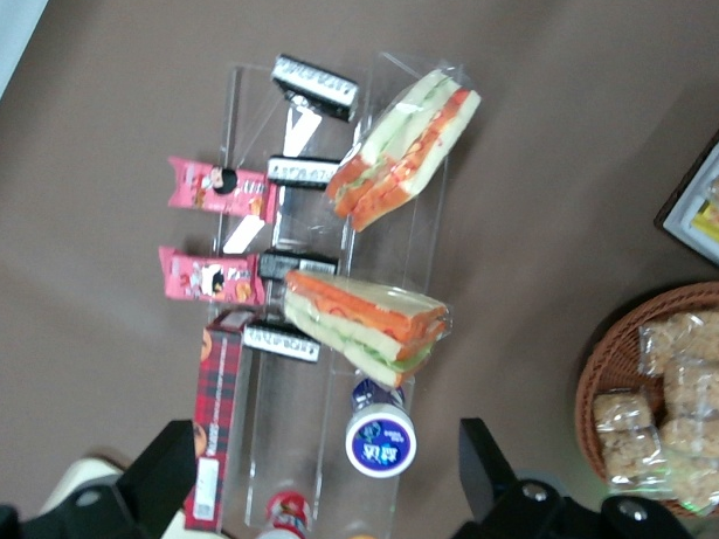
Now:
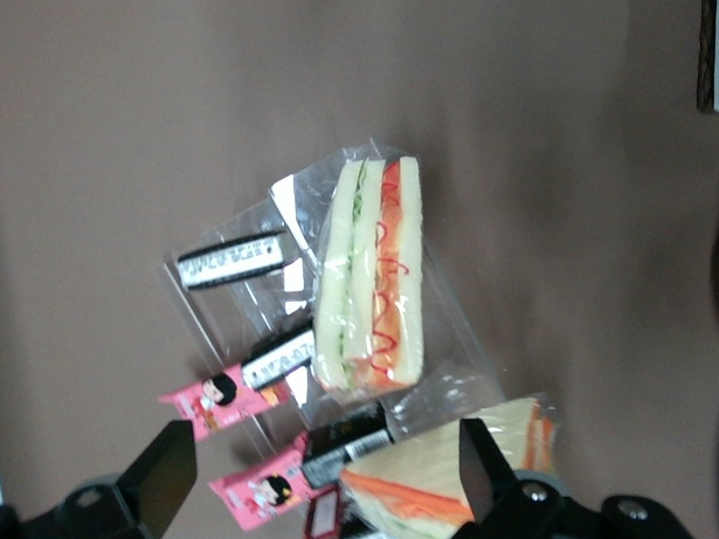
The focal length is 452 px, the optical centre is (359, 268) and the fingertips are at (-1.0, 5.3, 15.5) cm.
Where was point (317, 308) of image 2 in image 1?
[378, 123]
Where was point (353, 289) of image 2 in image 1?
[406, 128]
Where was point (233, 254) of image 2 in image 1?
[320, 78]
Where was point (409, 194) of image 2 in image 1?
[466, 109]
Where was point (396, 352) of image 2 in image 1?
[413, 172]
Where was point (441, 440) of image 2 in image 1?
[372, 286]
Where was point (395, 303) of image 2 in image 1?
[426, 151]
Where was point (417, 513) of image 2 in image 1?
[334, 311]
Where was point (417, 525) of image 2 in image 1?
[328, 321]
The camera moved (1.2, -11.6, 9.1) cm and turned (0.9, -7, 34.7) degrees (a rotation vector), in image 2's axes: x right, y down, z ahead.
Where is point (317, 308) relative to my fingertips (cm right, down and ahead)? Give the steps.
Same point in image 1: (378, 123)
Lens distortion: small
Corrected for the turn = (378, 123) rotated by (-0.9, 7, -34.7) degrees = (346, 129)
Disparity in y = 129 − 308 = -179 px
Pixels from centre = 129 − 268 = -139 px
Depth = (focal length × move down − pixels from centre × move ahead) / disparity = (452 × (-11.6) − (-139) × 9.1) / (-179) = (-5243.2 − (-1264.9)) / (-179) = -3978.3 / (-179) = 22.2 cm
Right of the camera = (x − centre x) × depth / focal length = (317 − 359) × 22.2 / 452 = -2.1 cm
Down from the camera = (y − centre y) × depth / focal length = (308 − 268) × 22.2 / 452 = 2.0 cm
Offset = (right, down, depth) − fingertips = (-2.1, 2.0, 22.2) − (-1.0, 5.3, 15.5) = (-1.1, -3.3, 6.7) cm
Would closing now pinch that exact spot? no
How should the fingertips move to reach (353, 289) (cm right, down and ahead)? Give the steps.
Same point in image 1: (406, 128)
Lens distortion: small
Corrected for the turn = (406, 128) rotated by (-0.9, 7, -34.7) degrees = (372, 116)
Disparity in y = 116 − 289 = -173 px
Pixels from centre = 116 − 268 = -152 px
Depth = (focal length × move down − pixels from centre × move ahead) / disparity = (452 × (-11.6) − (-152) × 9.1) / (-173) = (-5243.2 − (-1383.2)) / (-173) = -3860 / (-173) = 22.3 cm
Right of the camera = (x − centre x) × depth / focal length = (353 − 359) × 22.3 / 452 = -0.3 cm
Down from the camera = (y − centre y) × depth / focal length = (289 − 268) × 22.3 / 452 = 1.0 cm
Offset = (right, down, depth) − fingertips = (-0.3, 1.0, 22.3) − (-1.0, 5.3, 15.5) = (0.7, -4.3, 6.8) cm
Would closing now pinch that exact spot? no
